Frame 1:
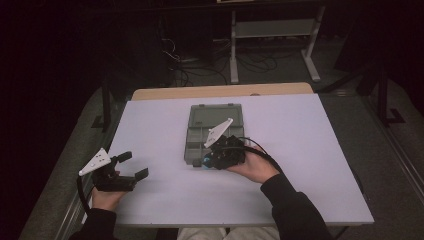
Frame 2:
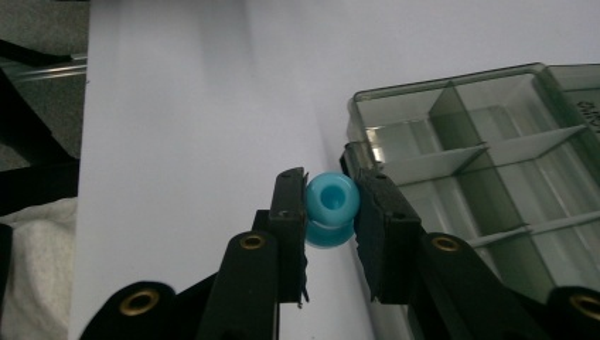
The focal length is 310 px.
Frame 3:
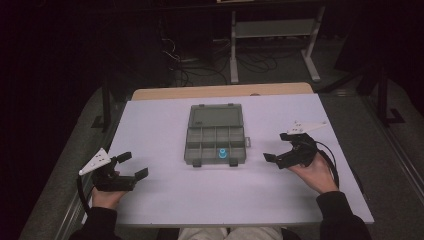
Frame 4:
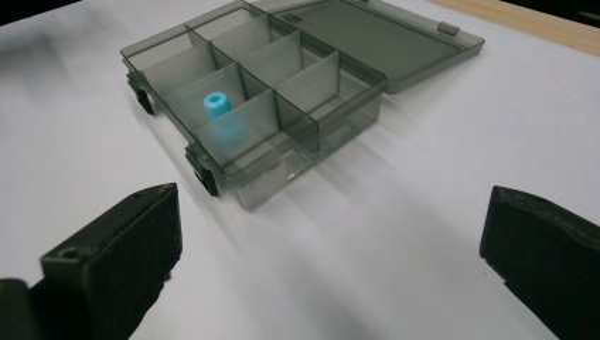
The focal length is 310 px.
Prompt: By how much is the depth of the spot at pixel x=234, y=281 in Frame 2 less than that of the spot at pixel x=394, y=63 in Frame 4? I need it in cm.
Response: 23.1 cm

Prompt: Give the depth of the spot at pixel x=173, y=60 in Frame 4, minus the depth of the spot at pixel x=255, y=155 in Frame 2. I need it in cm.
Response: 4.1 cm

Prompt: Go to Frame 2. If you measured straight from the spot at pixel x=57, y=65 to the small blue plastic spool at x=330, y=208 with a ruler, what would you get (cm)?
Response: 138.6 cm

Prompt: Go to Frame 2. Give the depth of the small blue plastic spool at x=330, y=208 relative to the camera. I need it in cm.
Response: 8.5 cm

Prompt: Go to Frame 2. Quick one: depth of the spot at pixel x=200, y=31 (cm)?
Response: 26.2 cm

